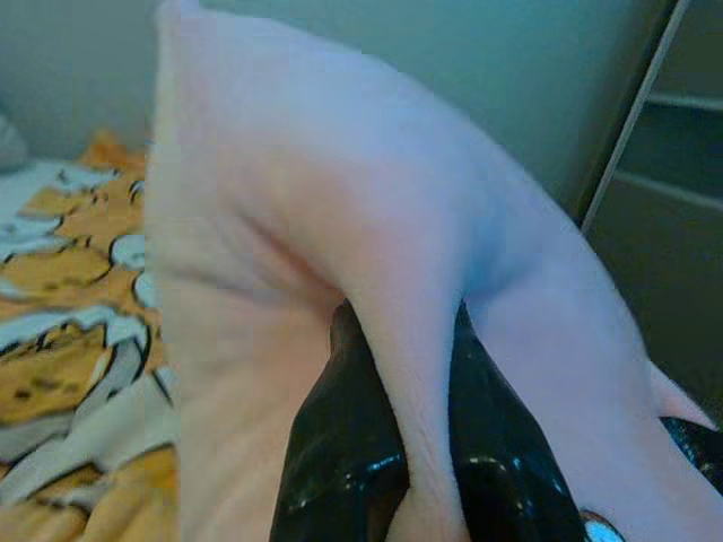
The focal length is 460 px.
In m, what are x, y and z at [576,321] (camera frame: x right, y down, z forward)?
(0.056, 0.013, 0.123)

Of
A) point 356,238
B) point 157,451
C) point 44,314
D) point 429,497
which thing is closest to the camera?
point 429,497

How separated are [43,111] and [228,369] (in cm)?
113.8

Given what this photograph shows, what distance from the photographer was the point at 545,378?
0.109 metres

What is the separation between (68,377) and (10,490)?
12.2 cm

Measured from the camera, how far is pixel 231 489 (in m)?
0.105

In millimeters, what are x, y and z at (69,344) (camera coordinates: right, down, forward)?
(-298, 73, 457)

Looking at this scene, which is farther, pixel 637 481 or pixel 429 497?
pixel 637 481

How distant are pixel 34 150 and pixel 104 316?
73.8cm

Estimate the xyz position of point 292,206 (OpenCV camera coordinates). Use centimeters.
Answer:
(-1.6, -1.4, 10.0)

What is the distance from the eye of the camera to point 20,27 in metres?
0.893

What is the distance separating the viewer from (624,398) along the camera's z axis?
11.5 centimetres

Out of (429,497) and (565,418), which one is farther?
(565,418)

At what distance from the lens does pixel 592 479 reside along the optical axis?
0.290ft

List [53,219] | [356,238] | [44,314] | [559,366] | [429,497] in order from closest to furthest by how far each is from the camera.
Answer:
1. [429,497]
2. [356,238]
3. [559,366]
4. [44,314]
5. [53,219]

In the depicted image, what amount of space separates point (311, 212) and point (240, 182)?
33 mm

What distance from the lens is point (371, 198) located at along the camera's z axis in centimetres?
8.2

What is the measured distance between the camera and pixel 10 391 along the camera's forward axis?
389mm

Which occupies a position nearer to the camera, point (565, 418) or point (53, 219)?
point (565, 418)

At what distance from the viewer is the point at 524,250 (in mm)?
127

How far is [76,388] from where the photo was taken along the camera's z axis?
0.406m

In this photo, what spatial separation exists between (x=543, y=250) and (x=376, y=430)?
9.5cm

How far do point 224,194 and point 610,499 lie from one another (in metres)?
0.109
